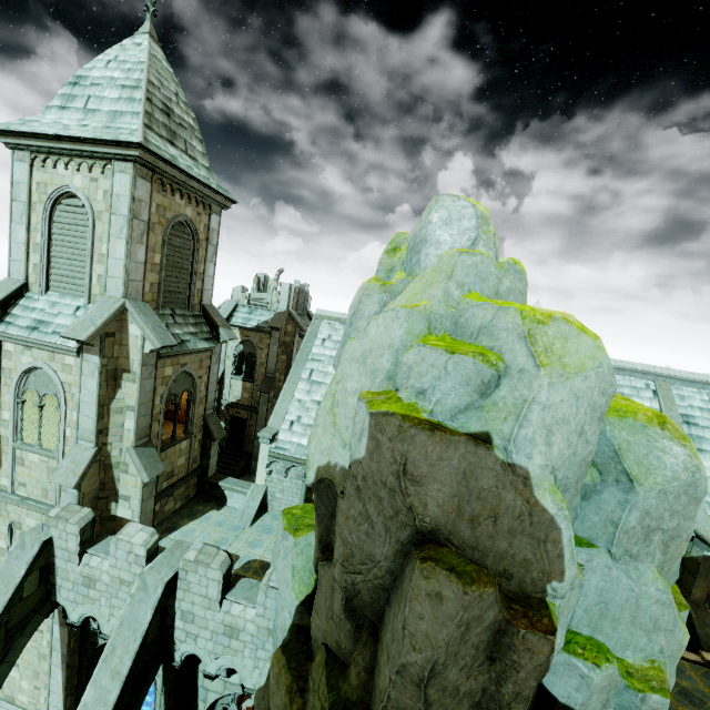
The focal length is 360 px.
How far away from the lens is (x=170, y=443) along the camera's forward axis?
14445mm

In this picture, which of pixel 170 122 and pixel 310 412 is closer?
pixel 170 122

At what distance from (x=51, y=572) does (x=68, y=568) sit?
71cm

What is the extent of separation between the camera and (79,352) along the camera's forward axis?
11.7 metres

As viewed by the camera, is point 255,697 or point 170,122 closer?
point 255,697

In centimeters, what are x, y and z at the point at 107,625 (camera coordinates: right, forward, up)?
(-762, 1091, -830)

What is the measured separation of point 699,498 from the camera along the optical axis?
19.5 feet

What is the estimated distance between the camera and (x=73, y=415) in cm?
1202

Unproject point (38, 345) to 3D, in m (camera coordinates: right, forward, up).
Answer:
(-10.58, 11.86, 0.32)

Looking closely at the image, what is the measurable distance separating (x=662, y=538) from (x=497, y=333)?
15.0 ft

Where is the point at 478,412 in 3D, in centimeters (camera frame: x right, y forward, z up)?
(196, 561, -90)

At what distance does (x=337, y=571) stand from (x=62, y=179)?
48.8ft

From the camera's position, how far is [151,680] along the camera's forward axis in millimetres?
10047

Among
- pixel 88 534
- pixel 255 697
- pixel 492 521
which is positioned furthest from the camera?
pixel 88 534

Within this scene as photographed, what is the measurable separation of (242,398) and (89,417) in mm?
15140

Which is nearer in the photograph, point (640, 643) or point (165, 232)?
point (640, 643)

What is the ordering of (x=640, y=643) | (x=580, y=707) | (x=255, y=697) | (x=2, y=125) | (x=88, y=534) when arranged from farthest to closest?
(x=2, y=125) > (x=88, y=534) > (x=255, y=697) > (x=640, y=643) > (x=580, y=707)

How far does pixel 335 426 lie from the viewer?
784 cm

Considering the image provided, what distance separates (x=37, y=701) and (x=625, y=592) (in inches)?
819

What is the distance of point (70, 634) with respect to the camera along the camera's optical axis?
12367 millimetres

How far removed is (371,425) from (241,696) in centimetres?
2486

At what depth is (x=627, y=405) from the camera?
6.72 metres

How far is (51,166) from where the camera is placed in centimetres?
1196
